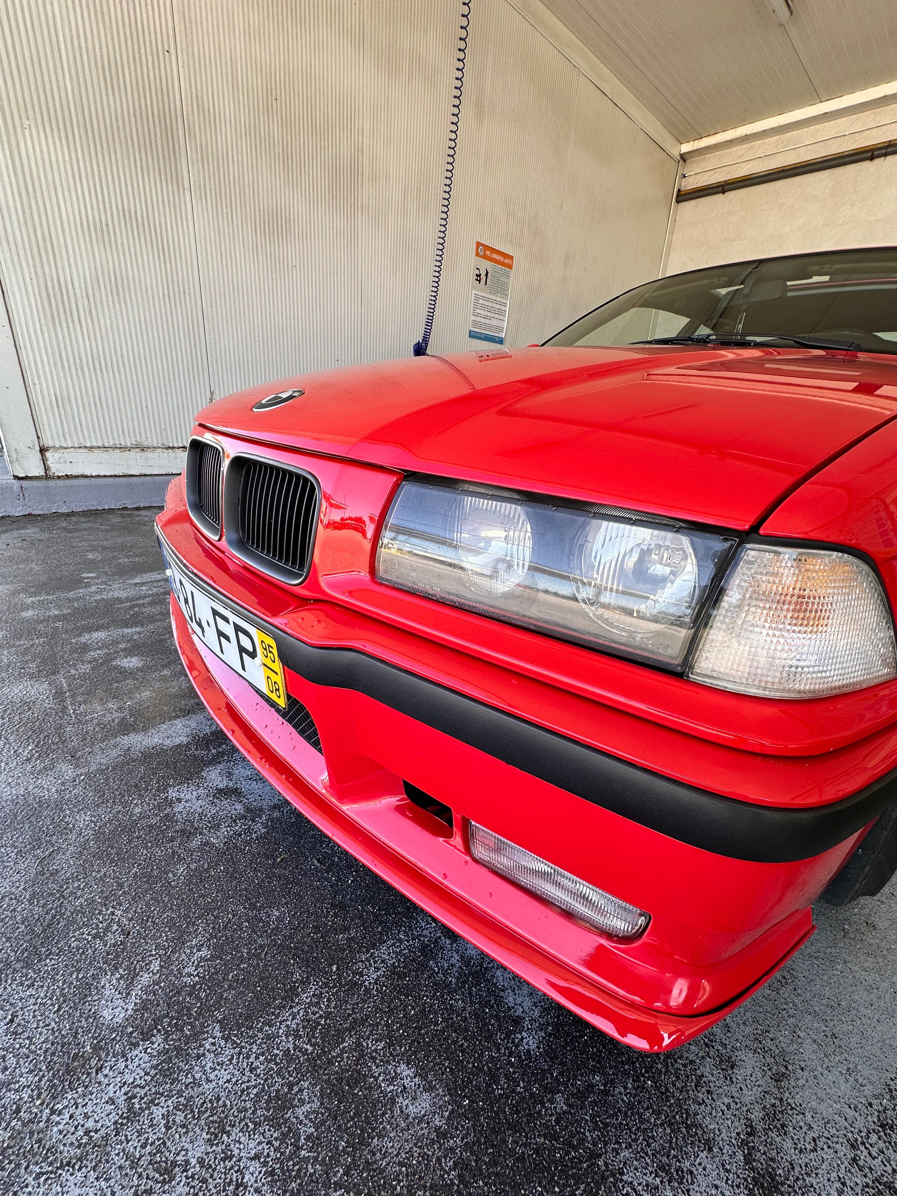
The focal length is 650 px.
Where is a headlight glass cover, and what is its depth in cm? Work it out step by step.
Location: (555, 566)
Edges: (383, 530), (706, 594)
Apparent size = √((706 - 383)² + (594 - 530)²) = 329 px
Actual size ≈ 39.4 cm
Distance = focal length × actual size / apparent size = 650 × 39.4 / 329 = 77.8 cm
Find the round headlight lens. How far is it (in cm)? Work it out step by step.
Location: (635, 575)
Edges: (577, 562), (696, 588)
Apparent size = √((696 - 577)² + (588 - 562)²) = 122 px
Actual size ≈ 13.7 cm
Distance = focal length × actual size / apparent size = 650 × 13.7 / 122 = 73.0 cm
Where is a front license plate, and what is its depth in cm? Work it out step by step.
Location: (231, 637)
Edges: (165, 556), (286, 704)
Apparent size = √((286 - 165)² + (704 - 556)²) = 191 px
Actual size ≈ 34.1 cm
Distance = focal length × actual size / apparent size = 650 × 34.1 / 191 = 116.0 cm
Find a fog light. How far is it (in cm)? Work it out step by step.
Location: (557, 885)
Edges: (469, 837), (641, 930)
Apparent size = √((641 - 469)² + (930 - 837)²) = 196 px
Actual size ≈ 24.3 cm
Distance = focal length × actual size / apparent size = 650 × 24.3 / 196 = 80.6 cm
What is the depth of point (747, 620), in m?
0.669
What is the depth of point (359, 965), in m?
1.026
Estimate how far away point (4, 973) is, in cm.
99.0
